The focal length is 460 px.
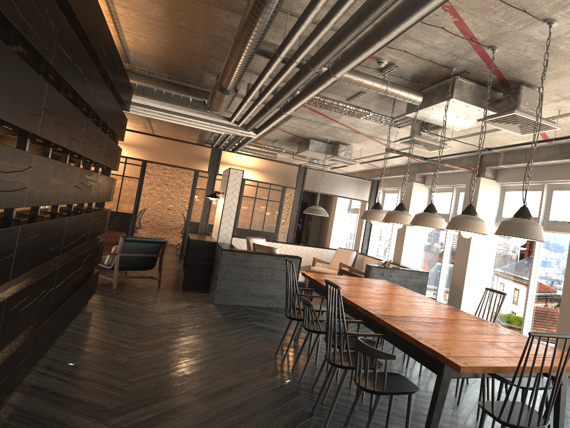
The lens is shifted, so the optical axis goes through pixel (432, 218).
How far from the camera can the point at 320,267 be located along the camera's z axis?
1001cm

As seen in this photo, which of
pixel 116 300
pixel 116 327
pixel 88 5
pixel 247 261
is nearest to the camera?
pixel 88 5

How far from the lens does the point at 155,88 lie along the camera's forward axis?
6198mm

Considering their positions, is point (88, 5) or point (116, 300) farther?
point (116, 300)

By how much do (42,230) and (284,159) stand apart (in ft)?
37.3

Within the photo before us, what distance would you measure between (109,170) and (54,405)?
26.7ft

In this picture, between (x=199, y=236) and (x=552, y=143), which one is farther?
(x=199, y=236)

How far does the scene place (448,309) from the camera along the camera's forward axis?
4625mm

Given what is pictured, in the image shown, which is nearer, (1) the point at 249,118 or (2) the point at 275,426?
(2) the point at 275,426

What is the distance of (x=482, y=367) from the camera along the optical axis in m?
2.64

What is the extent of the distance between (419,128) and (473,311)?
3684 mm

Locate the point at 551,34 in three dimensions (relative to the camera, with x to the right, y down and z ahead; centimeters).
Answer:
(89, -137, 345)

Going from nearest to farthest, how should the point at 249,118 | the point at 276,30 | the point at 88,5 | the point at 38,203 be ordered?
1. the point at 38,203
2. the point at 88,5
3. the point at 276,30
4. the point at 249,118

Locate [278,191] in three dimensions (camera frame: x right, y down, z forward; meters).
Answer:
(-4.07, -0.71, 12.29)

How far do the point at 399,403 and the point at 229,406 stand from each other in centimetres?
137

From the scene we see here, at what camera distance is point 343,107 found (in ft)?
18.6

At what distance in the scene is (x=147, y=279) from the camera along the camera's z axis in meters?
7.98

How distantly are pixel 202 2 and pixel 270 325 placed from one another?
3899 mm

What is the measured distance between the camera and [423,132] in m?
6.30

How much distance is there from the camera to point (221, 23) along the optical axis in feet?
13.9

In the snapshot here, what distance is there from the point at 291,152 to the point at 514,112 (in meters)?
7.59

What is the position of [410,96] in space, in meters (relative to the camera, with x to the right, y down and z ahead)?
(-0.23, -1.27, 4.80)

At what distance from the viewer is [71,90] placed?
10.2 ft
